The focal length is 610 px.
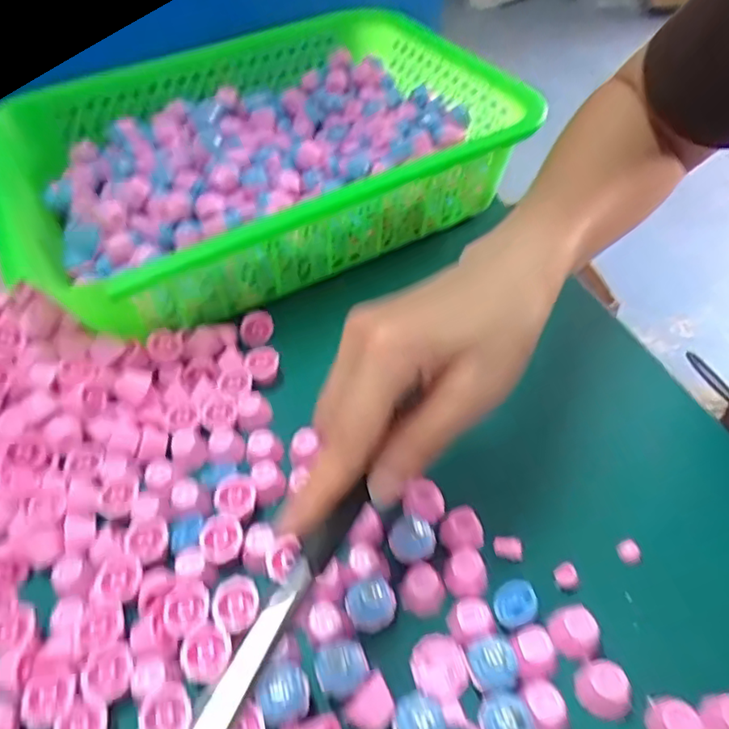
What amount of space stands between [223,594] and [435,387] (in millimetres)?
139

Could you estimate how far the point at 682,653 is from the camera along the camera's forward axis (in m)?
0.262

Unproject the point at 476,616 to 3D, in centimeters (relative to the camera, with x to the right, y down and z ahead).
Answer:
(4.9, 10.9, 26.6)

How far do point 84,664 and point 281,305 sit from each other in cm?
24.2

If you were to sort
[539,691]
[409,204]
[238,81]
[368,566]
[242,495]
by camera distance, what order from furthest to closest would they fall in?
1. [238,81]
2. [409,204]
3. [242,495]
4. [368,566]
5. [539,691]

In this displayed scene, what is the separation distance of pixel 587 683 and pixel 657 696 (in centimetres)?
2.7

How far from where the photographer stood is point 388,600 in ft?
0.874

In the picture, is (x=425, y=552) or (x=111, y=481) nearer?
(x=425, y=552)

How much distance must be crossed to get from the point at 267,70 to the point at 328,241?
24.1 centimetres

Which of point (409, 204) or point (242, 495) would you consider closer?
point (242, 495)

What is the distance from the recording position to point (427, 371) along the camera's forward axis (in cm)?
22.7

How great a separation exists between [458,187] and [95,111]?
294 millimetres

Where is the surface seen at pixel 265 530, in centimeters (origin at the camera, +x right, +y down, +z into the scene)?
(-4.8, 8.0, 29.3)

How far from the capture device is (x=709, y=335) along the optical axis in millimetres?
1438

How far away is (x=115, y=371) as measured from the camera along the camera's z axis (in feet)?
1.164

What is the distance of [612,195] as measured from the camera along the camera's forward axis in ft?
1.090

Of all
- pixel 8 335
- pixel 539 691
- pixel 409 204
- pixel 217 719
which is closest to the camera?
pixel 217 719

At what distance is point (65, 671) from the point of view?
0.848ft

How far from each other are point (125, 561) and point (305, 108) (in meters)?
0.396

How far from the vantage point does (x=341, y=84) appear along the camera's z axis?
53.8 cm

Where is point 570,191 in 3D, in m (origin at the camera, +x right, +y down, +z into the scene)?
(0.110, -0.093, 0.323)

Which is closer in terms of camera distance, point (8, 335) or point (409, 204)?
point (8, 335)

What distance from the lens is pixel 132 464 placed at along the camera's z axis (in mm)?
327
